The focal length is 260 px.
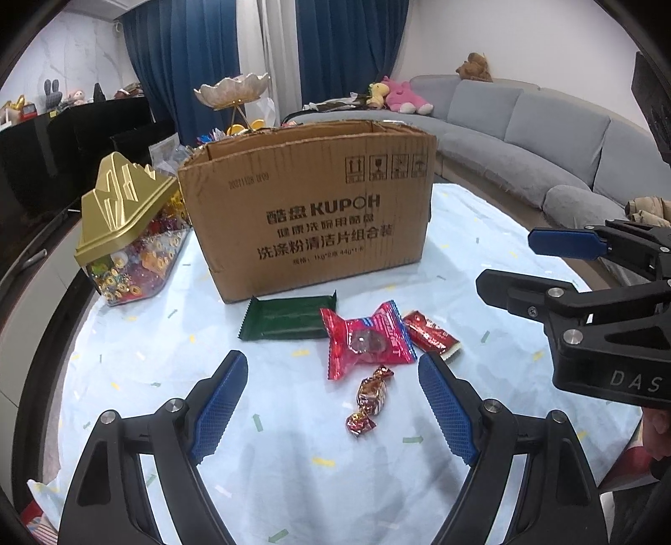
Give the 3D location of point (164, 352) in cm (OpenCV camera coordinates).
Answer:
(-17.2, 6.9, 21.6)

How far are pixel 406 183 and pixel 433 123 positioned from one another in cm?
165.2

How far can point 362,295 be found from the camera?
0.859 feet

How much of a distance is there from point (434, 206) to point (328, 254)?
0.853 feet

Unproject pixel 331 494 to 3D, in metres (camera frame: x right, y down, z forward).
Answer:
(-0.001, 0.135, 0.127)

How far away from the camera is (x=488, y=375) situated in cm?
17.9

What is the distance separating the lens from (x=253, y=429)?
164 mm

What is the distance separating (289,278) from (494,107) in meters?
1.963

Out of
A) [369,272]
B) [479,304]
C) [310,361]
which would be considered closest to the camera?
[310,361]

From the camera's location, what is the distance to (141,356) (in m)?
0.211

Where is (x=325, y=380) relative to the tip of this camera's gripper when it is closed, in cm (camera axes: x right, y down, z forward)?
(-0.5, 4.0, 6.4)

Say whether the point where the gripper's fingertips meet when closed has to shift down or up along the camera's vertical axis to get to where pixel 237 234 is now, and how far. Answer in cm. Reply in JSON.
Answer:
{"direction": "up", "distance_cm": 7.9}

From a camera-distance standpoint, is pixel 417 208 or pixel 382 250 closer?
pixel 417 208

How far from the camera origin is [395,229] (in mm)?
255

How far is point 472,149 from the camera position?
92.6 centimetres

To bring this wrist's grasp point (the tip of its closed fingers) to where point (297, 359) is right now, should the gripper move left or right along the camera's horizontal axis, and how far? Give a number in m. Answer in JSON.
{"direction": "left", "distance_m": 0.029}

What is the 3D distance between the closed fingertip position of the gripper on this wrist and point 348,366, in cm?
6.2

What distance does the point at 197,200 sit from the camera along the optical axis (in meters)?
0.183

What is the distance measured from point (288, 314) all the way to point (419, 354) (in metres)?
0.123

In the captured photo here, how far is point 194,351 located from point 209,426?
0.173m

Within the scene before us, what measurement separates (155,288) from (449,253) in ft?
1.280

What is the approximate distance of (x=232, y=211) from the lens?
0.650ft

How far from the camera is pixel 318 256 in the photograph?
0.252m

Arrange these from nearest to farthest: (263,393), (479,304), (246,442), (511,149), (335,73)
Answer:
(246,442) < (263,393) < (479,304) < (511,149) < (335,73)

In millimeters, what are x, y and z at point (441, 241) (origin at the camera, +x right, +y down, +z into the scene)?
(149, -59, 328)

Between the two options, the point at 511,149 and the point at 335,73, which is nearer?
the point at 511,149

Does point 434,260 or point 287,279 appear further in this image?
point 434,260
